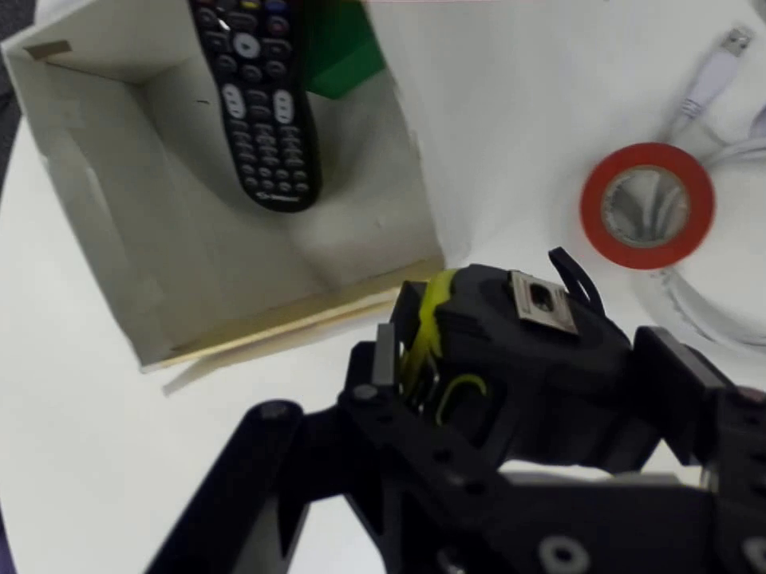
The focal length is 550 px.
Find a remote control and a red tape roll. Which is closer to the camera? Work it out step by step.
Remote control: pixel (249, 29), depth ≈ 24.1 cm
Red tape roll: pixel (643, 156), depth ≈ 28.4 cm
Comparison: 24.1 < 28.4
Answer: remote control
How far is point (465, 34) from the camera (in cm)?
31.6
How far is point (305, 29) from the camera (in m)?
0.243
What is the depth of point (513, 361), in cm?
14.2
